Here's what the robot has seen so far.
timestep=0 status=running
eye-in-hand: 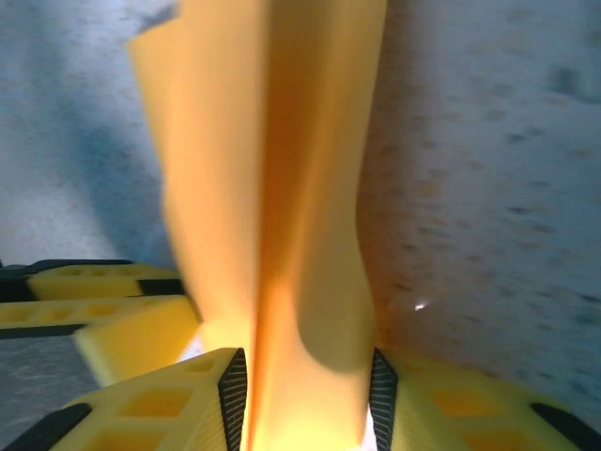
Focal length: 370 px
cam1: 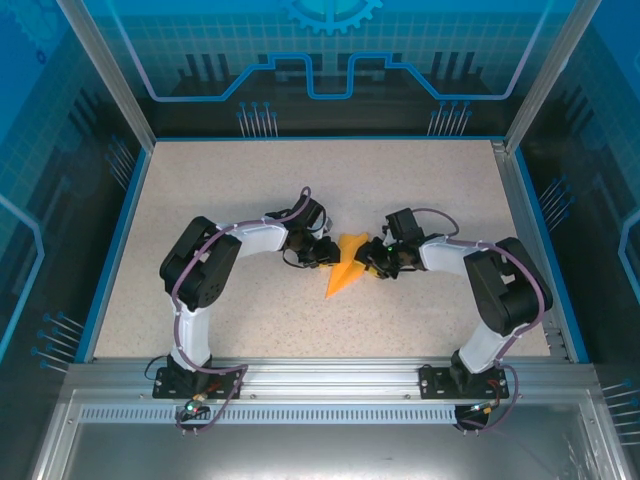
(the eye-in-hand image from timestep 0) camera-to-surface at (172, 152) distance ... 12.0 centimetres.
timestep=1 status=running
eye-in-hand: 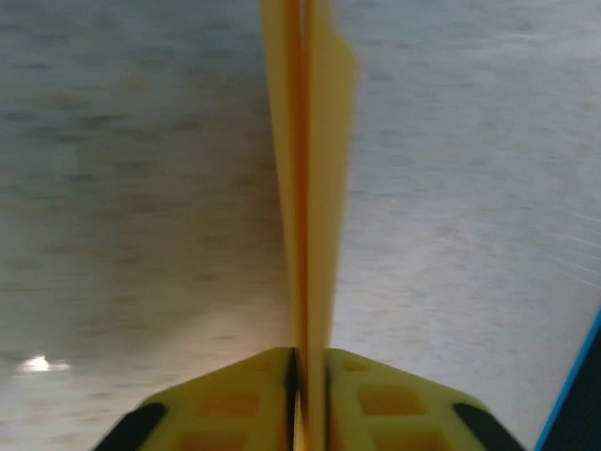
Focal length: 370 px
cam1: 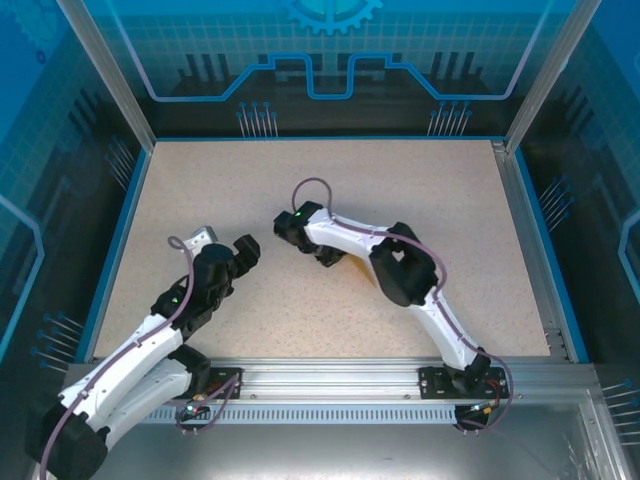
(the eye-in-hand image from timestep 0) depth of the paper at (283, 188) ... 9.1 centimetres.
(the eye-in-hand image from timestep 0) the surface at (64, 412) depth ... 6.0 centimetres.
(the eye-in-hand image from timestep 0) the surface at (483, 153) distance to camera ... 6.3 centimetres.
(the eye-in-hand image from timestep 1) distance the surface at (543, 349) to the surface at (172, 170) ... 37.6 centimetres.
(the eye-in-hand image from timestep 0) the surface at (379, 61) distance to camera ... 6.8 centimetres.
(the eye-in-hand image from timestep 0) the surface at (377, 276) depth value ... 8.8 centimetres.
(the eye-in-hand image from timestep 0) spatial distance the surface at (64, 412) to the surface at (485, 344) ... 7.9 centimetres.
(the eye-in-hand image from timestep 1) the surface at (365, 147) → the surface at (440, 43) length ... 5.0 centimetres.
